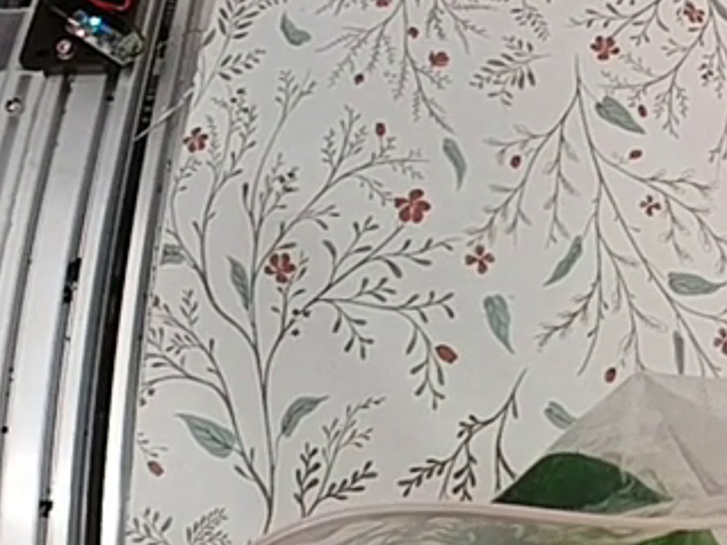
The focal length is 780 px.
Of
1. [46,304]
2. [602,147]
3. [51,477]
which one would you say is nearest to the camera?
[51,477]

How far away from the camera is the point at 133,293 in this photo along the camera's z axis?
402 mm

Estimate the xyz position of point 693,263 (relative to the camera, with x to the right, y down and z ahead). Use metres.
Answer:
(0.180, -0.004, 0.398)

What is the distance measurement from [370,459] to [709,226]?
22.7cm

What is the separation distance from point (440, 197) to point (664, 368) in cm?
15.0

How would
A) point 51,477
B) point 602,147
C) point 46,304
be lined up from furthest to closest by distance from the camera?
1. point 602,147
2. point 46,304
3. point 51,477

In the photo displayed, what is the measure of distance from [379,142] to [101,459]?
0.225m

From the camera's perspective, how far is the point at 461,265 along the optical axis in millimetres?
401

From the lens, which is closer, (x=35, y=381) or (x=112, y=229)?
(x=35, y=381)

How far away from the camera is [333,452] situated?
14.51 inches

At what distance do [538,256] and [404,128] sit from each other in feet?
0.342

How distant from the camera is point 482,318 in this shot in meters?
0.391

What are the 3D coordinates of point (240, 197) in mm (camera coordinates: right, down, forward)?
(-67, -40, 417)

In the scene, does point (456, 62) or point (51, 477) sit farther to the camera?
point (456, 62)

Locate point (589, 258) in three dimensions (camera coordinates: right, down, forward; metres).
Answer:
(0.120, -0.007, 0.400)

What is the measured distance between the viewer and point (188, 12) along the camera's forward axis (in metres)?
0.465

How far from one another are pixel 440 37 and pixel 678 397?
25.1cm

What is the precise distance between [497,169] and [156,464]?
0.238 meters

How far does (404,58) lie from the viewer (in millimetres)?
447

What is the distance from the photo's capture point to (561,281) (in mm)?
397

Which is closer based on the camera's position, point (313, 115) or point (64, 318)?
point (64, 318)

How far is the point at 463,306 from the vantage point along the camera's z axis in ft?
1.290

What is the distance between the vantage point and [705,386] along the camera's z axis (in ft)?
1.228
